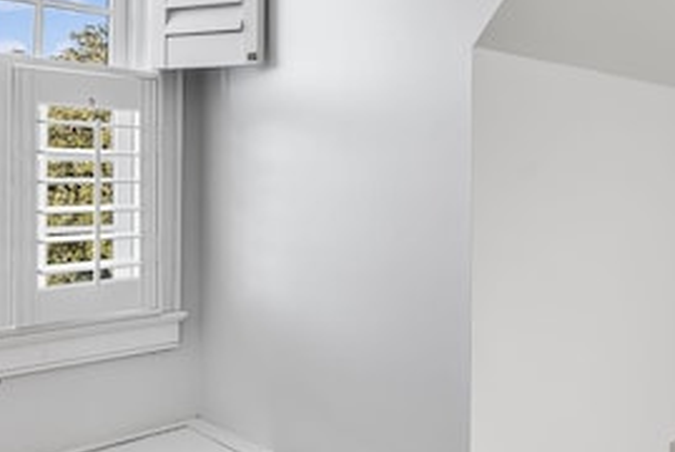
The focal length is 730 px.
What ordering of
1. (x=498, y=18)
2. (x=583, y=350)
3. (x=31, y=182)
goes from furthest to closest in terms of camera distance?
1. (x=31, y=182)
2. (x=583, y=350)
3. (x=498, y=18)

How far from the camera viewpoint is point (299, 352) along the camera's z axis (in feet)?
6.72

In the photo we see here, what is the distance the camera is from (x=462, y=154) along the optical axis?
4.93 feet

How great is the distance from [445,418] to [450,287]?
0.94 feet

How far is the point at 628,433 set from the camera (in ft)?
6.24

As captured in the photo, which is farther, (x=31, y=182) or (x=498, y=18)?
(x=31, y=182)

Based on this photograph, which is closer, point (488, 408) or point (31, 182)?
point (488, 408)

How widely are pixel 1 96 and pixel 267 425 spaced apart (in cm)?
115

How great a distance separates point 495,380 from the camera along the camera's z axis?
1.56 meters

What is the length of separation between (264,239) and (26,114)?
724 millimetres

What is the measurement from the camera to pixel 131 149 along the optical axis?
7.82ft

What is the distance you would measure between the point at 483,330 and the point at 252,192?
952mm

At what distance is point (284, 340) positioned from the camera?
6.92ft

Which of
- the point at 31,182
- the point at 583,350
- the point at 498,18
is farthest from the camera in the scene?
the point at 31,182

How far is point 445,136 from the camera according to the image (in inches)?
60.9

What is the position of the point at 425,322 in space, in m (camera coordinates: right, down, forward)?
(0.20, 0.21, 1.63)

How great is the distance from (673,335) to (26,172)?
1.89 metres

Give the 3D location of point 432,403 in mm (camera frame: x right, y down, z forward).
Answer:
(218, 390, 1623)

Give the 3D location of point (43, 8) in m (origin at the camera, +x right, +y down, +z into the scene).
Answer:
(-0.82, -0.63, 2.28)

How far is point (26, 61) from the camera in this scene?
7.21 ft

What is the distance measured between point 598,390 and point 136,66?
1680 millimetres

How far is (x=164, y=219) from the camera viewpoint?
2.44m

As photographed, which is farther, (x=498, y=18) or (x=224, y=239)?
(x=224, y=239)
